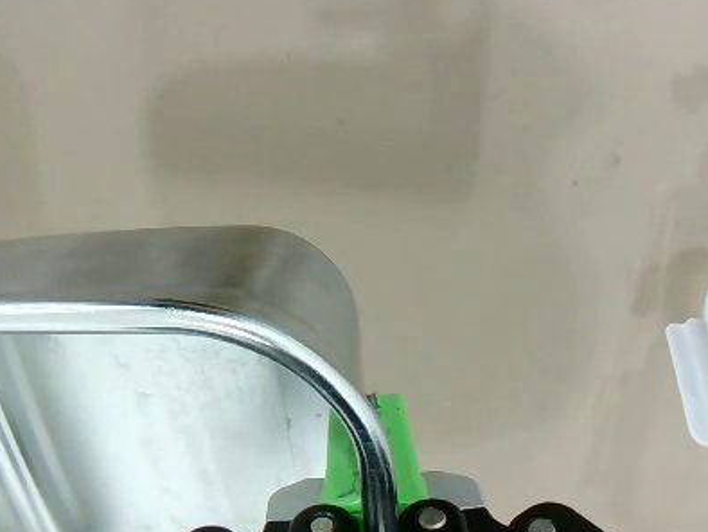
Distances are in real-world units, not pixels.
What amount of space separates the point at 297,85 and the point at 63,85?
0.136 meters

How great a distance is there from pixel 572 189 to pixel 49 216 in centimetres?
30.4

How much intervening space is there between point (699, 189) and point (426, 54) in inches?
6.71

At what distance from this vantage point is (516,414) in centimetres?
39.2

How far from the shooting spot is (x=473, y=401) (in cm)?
39.0

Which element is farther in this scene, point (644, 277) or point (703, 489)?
point (703, 489)

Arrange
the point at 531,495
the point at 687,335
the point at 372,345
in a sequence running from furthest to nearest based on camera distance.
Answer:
the point at 531,495 → the point at 372,345 → the point at 687,335

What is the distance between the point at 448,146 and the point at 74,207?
0.218 meters

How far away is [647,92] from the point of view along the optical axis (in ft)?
1.039

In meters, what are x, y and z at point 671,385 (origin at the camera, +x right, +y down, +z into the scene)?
(0.201, 0.075, 0.377)

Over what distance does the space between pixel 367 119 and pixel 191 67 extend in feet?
0.321

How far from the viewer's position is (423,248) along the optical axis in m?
0.358

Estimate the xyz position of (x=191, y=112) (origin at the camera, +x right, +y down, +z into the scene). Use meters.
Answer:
(-0.088, -0.083, 0.340)

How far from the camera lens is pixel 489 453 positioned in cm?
40.3

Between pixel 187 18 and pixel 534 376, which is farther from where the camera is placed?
pixel 534 376

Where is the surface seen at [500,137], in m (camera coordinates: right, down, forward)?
(0.076, -0.068, 0.333)

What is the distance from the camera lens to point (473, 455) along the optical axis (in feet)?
1.330

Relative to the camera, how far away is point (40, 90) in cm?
34.0

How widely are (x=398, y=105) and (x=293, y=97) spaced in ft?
0.178

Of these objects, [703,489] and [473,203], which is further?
[703,489]

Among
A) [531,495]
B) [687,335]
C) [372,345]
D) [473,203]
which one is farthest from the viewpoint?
[531,495]

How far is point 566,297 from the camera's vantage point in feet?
1.186

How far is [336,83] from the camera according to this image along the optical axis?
0.329 meters
